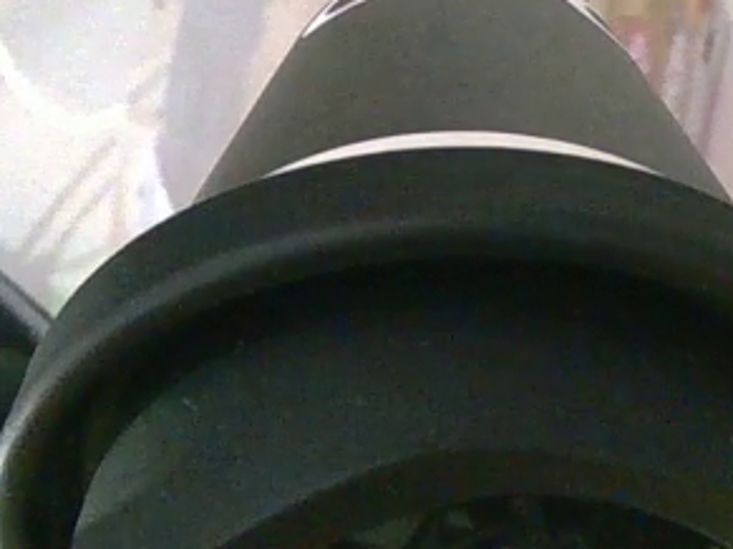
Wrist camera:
camera range to the spot at pixel [716, 298]: 3.0 inches
deeper object, the spot at pixel [721, 76] vs the spot at pixel [595, 504]: The spot at pixel [721, 76]
the takeout coffee at [469, 419] camera distance: 2.7 inches
the spot at pixel [414, 532] observed depth: 3.0 inches
